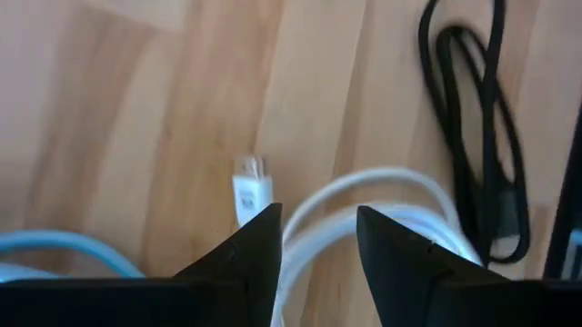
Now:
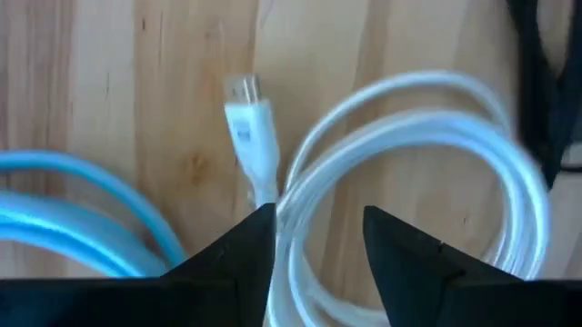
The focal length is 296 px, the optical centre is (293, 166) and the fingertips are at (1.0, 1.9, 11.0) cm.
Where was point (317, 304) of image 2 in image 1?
out of view
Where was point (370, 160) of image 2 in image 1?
[343, 243]
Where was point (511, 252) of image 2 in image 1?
out of view
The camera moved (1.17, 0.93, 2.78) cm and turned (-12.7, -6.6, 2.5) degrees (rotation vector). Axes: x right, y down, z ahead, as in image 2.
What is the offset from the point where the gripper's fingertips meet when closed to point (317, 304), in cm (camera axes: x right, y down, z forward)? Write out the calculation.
Match in image 1: out of view, so can't triangulate
Depth by eye ≈ 14.5 cm
Right of the camera = (x - centre x) * depth / focal length = (317 - 293) * 14.5 / 296 = 1.2 cm
Down from the camera = (y - centre y) * depth / focal length = (304 - 166) * 14.5 / 296 = 6.8 cm
From the fingertips = (right, down, depth) - fingertips = (1.2, 6.8, 14.5) - (1.0, 1.9, 11.0) = (0.2, 4.9, 3.5) cm
If I closed now, would that point be between the fingertips? no
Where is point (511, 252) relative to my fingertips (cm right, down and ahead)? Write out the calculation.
Match in image 1: out of view, so can't triangulate
Depth by eye ≈ 14.3 cm
Right of the camera ≈ 10.7 cm
Down from the camera ≈ 4.2 cm
From the fingertips = (right, down, depth) - fingertips = (10.7, 4.2, 14.3) - (1.0, 1.9, 11.0) = (9.7, 2.3, 3.3) cm
If I closed now, would that point be between the fingertips? no
